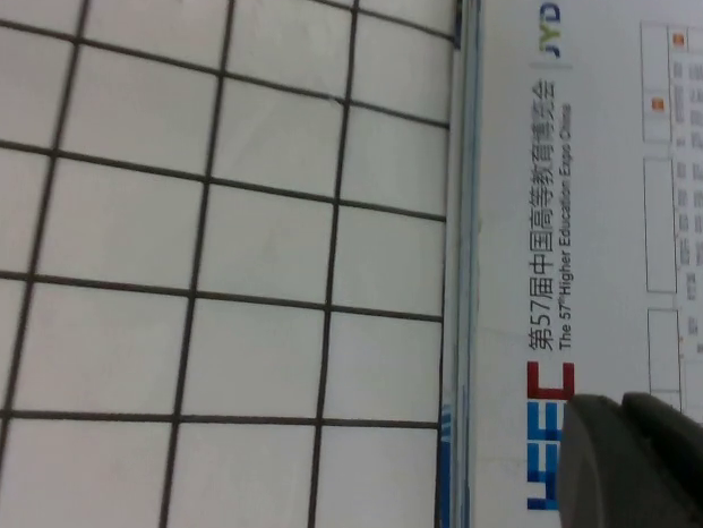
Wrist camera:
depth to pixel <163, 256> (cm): 23.4
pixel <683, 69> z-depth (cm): 35.3
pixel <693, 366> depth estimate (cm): 31.6
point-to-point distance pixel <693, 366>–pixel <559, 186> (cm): 10.5
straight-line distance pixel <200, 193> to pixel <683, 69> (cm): 26.2
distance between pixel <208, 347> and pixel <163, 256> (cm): 3.5
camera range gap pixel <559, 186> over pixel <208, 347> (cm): 7.3
